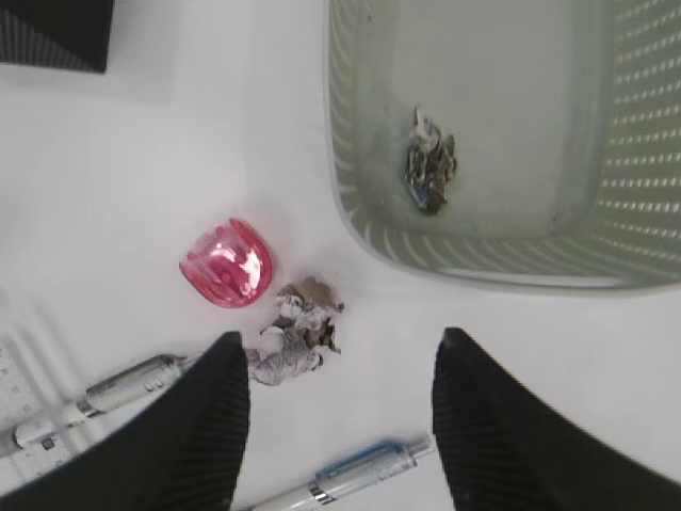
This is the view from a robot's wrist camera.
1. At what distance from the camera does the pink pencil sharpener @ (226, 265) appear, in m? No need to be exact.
0.25
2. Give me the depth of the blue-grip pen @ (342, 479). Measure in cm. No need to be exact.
26
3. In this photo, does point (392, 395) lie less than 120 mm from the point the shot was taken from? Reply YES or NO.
NO
